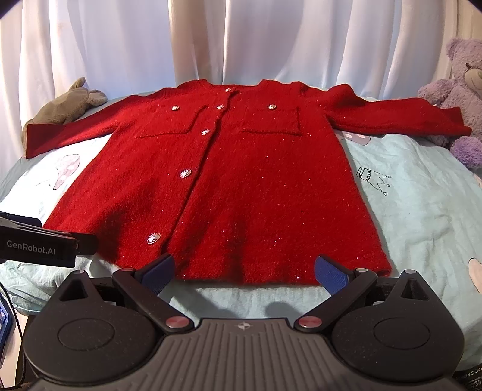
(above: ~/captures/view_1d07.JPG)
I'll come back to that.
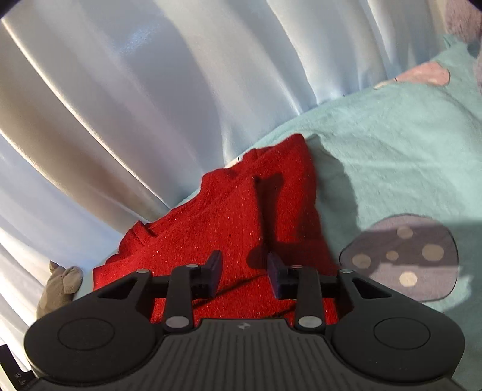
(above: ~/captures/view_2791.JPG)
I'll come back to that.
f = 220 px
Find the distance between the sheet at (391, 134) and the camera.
about 19.9 cm
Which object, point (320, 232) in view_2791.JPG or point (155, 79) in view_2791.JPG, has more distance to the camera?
point (155, 79) in view_2791.JPG
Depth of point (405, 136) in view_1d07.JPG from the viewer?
about 36.1 cm
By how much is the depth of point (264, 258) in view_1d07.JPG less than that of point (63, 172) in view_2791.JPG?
10.7 cm
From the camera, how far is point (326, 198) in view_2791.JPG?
about 21.1 cm
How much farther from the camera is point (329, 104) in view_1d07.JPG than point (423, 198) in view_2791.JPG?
29.5 cm
